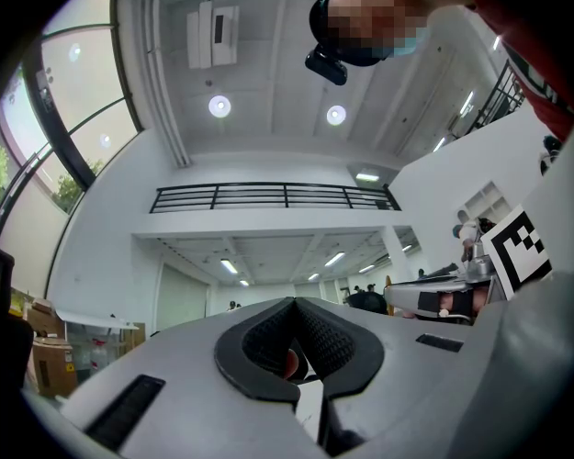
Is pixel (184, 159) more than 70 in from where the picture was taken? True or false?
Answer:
true
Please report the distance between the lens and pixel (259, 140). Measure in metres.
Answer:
3.724 m
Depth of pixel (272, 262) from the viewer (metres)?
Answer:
4.074 m
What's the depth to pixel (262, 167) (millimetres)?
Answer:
3411 mm
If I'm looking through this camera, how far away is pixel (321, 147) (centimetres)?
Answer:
394.7 cm
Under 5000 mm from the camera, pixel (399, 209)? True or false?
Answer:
true
